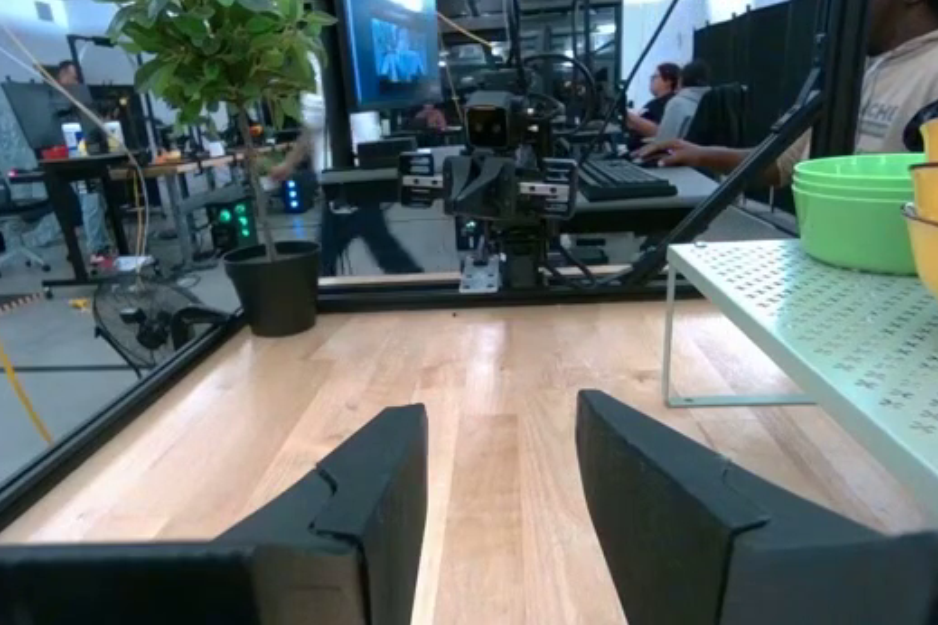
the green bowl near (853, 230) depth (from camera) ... 344 millimetres
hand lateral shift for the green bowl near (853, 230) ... right 233 millimetres
